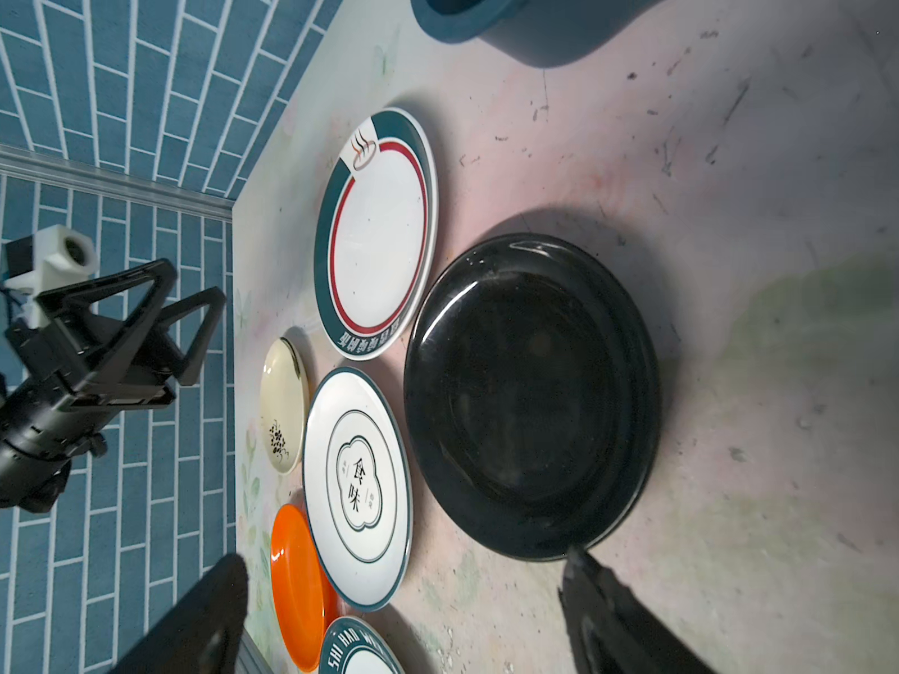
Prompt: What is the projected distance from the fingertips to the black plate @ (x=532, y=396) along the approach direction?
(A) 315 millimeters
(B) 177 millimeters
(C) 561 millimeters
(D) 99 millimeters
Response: D

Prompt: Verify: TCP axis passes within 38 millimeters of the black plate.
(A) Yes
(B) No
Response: B

